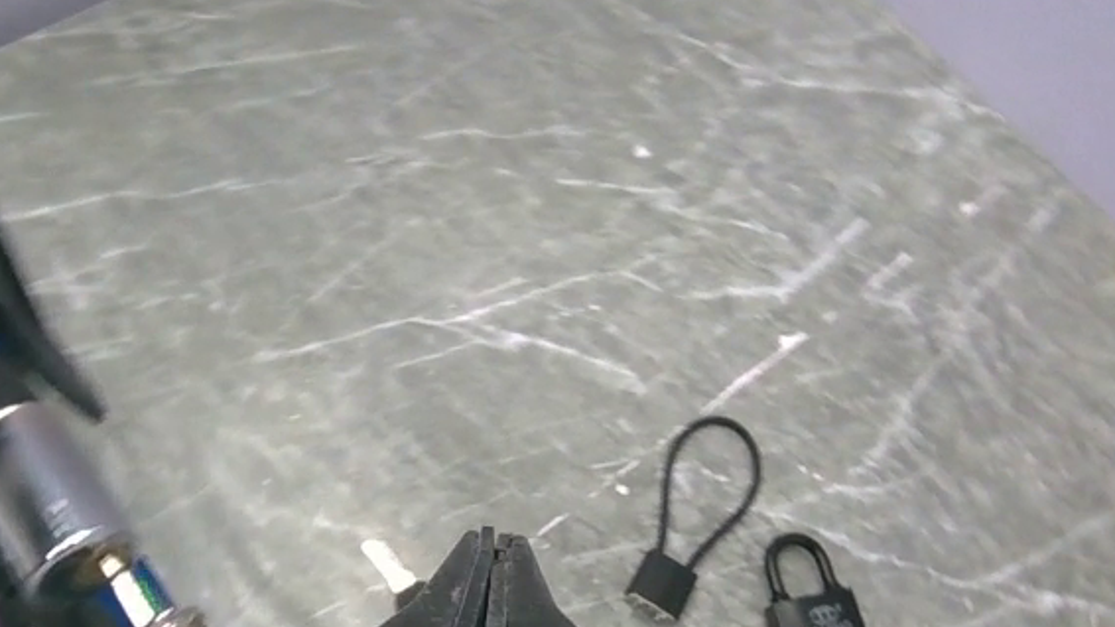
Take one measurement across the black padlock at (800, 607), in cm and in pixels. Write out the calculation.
Actual size ~ 5.4 cm
Opposite edges: (766, 616), (852, 594)
Apparent size = sqrt((852 - 766)**2 + (616 - 594)**2) = 89 px
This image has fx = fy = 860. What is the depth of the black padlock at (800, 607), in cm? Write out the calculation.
Depth = focal length * actual size / apparent size = 860 * 5.4 / 89 = 52.2 cm
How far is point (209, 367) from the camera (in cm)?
53.8
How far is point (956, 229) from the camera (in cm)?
63.5
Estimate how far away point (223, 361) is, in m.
0.541
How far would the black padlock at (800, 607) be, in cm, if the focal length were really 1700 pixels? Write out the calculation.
Depth = focal length * actual size / apparent size = 1700 * 5.4 / 89 = 103.1 cm
